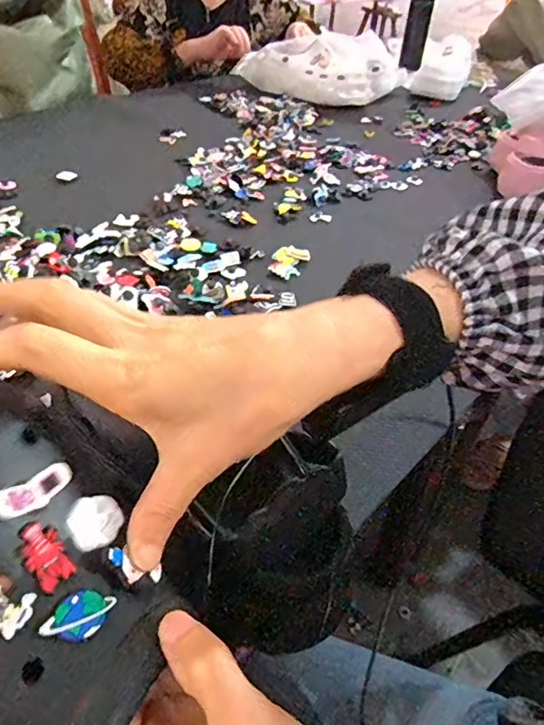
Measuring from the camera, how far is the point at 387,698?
560mm

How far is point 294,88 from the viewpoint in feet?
3.754

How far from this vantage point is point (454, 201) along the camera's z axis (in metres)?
0.793

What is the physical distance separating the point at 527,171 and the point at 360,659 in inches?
28.93

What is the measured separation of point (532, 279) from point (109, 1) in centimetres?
177.4

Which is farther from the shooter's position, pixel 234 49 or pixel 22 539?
pixel 234 49

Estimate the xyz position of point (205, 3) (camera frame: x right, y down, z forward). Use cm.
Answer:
(-17.1, -92.2, 131.7)

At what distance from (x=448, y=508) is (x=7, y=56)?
1.141m

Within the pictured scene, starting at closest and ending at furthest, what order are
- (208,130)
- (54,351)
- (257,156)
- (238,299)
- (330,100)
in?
(54,351) < (238,299) < (257,156) < (208,130) < (330,100)

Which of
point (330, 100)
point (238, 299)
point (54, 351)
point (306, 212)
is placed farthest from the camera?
point (330, 100)

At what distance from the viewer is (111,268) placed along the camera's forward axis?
61.0 centimetres

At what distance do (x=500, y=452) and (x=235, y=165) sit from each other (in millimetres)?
617

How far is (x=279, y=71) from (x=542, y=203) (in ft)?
3.472

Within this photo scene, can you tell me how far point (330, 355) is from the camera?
0.215m

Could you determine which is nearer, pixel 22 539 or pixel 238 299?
pixel 22 539

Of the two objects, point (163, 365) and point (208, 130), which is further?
point (208, 130)

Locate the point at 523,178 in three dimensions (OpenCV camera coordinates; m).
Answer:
(0.394, -0.289, 0.804)

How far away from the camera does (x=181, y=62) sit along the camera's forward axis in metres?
1.196

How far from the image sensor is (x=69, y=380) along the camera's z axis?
8.10 inches

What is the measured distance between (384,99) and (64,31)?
2.264ft

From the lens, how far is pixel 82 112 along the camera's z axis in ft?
3.269

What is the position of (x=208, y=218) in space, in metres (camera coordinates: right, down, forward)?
(-0.088, -0.201, 0.715)

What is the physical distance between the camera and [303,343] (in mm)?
214
